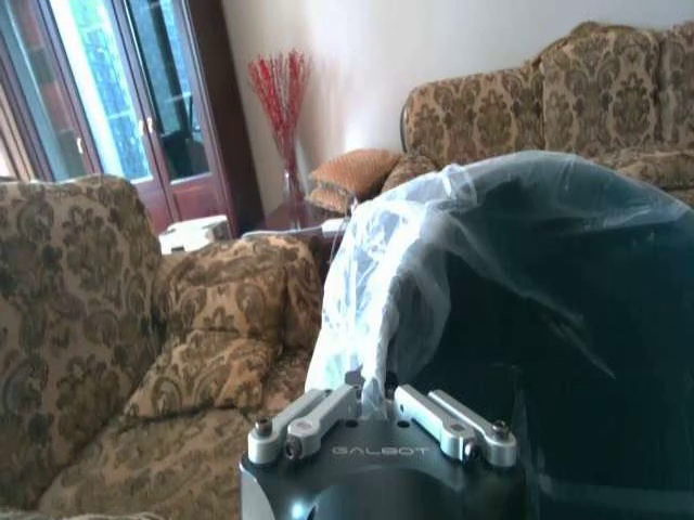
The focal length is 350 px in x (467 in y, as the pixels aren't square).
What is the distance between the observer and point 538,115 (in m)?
1.889

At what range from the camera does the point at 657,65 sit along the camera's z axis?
1737 millimetres

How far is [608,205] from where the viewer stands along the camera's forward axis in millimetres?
200

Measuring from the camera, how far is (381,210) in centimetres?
21.1

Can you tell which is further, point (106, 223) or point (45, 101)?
point (45, 101)

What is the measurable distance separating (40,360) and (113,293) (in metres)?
0.250

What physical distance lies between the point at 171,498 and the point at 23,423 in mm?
417

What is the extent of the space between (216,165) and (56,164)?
1.308 metres

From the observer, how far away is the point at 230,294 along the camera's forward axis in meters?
1.123

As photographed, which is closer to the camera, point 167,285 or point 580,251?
point 580,251

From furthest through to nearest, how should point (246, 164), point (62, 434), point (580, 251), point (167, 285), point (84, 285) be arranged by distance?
point (246, 164)
point (167, 285)
point (84, 285)
point (62, 434)
point (580, 251)

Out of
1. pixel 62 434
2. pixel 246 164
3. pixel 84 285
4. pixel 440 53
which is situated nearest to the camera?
pixel 62 434

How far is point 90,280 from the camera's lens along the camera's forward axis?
1.048 metres

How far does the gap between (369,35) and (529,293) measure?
7.530 feet

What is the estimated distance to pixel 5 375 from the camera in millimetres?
818

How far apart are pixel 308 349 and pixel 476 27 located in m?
1.854

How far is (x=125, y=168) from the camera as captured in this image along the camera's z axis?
2.399 metres

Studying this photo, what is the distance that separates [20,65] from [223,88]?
1.386m

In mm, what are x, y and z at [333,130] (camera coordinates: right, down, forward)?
(-122, -692, 2438)

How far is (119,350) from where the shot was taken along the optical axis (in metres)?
1.084

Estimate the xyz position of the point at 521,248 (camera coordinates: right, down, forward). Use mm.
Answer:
(103, -6, 210)

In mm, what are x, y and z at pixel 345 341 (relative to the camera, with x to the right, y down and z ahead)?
(-3, 33, 192)

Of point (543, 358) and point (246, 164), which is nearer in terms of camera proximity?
point (543, 358)
